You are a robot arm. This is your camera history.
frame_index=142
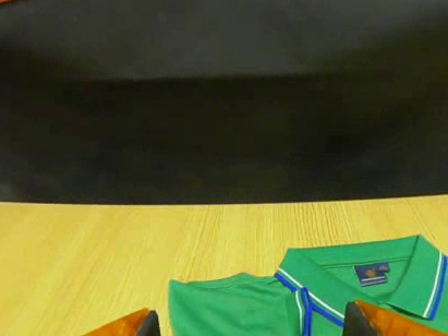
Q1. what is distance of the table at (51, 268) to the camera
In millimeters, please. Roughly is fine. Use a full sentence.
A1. Along the camera's viewing axis, the table at (51, 268) is 338 mm out.

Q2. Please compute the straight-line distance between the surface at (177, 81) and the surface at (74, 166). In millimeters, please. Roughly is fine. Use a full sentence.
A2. Measured in 3D, the distance from the surface at (177, 81) to the surface at (74, 166) is 193 mm.

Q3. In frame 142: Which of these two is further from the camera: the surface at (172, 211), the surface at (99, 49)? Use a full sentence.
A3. Comparing the surface at (172, 211) with the surface at (99, 49), the object at greater depth is the surface at (172, 211).

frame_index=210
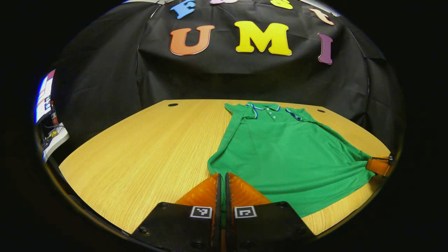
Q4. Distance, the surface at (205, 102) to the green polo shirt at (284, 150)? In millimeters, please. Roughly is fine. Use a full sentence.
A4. The distance separating the surface at (205, 102) and the green polo shirt at (284, 150) is roughly 428 mm.

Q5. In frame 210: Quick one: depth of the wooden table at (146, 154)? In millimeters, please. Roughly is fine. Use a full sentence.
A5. The wooden table at (146, 154) lies at roughly 180 mm from the camera.

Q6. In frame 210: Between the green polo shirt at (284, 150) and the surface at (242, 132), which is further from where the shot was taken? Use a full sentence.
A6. Between the green polo shirt at (284, 150) and the surface at (242, 132), the one that lies farther from the camera is the surface at (242, 132).

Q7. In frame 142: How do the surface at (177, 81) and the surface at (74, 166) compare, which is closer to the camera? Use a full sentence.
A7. For the surface at (177, 81) versus the surface at (74, 166), closer to the camera is the surface at (177, 81).

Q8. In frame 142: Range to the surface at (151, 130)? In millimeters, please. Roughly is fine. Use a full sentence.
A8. The depth of the surface at (151, 130) is 413 mm.

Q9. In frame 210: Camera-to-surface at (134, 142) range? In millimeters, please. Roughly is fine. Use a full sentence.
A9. From where the picture was taken, the surface at (134, 142) is about 207 mm away.

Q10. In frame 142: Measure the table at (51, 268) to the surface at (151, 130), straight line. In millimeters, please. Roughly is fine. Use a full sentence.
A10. The 3D distance between the table at (51, 268) and the surface at (151, 130) comes to 216 mm.

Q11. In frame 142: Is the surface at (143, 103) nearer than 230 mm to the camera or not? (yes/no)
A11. no

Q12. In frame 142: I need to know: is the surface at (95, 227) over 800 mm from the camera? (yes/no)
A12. no

